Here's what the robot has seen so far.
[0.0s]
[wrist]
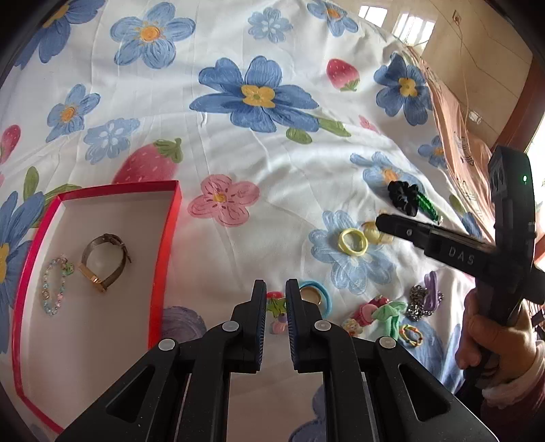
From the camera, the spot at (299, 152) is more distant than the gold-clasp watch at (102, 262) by 15 centimeters.
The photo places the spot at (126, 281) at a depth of 16 centimeters.
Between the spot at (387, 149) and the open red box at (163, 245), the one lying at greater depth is the spot at (387, 149).
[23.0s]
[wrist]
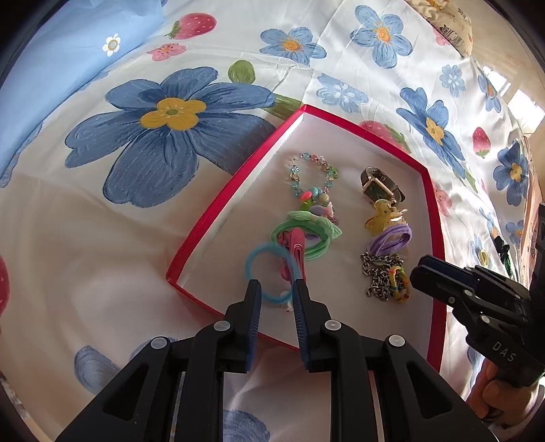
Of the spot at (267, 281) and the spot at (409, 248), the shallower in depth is the spot at (267, 281).
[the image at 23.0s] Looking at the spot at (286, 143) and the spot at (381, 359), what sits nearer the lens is the spot at (381, 359).
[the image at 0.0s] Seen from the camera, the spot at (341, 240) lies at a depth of 23 centimeters.
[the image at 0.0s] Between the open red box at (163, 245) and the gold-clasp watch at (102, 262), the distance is 9 centimeters.
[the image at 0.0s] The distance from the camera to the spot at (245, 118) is 35 centimeters.
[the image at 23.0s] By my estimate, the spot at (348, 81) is 35 centimeters from the camera.
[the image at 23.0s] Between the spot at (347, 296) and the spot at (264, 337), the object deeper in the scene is the spot at (347, 296).
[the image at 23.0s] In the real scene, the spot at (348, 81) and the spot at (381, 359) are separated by 49 centimeters, point to point.
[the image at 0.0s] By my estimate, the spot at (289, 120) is 38 centimeters from the camera.
